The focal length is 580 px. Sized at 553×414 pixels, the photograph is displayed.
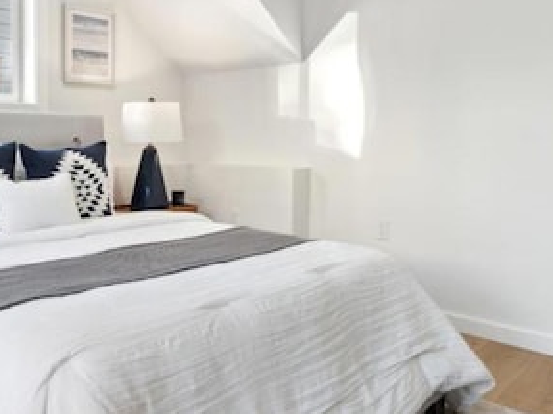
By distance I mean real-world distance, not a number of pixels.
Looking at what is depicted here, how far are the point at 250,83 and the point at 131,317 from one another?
9.91ft

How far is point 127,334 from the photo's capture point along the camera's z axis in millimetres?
1389

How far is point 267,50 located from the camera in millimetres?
3962

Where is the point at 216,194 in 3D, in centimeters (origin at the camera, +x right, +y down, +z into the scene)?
(-47, -10, 433)

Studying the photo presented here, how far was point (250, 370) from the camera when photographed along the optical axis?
1.57m

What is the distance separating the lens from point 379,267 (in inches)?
88.4

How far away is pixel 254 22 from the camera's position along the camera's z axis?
374cm

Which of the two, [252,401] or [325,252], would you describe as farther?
[325,252]

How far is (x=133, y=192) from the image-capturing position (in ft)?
12.6

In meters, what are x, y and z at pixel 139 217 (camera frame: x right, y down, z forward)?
(-0.71, 0.05, 2.90)

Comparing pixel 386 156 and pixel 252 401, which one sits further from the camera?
pixel 386 156

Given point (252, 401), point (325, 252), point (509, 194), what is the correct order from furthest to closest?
1. point (509, 194)
2. point (325, 252)
3. point (252, 401)

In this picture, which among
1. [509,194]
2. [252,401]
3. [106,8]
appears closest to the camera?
[252,401]

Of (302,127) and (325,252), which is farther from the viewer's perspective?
(302,127)

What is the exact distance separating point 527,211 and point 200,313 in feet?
7.28

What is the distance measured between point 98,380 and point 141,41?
11.1ft

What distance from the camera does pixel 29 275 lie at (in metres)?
1.78

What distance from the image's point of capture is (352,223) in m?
3.87

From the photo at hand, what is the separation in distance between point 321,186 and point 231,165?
2.32 ft

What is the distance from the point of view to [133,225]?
2.69 metres

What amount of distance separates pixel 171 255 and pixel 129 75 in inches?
93.1

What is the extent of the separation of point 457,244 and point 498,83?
36.0 inches

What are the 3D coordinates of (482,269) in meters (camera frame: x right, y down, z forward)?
(1.09, 0.32, 3.39)
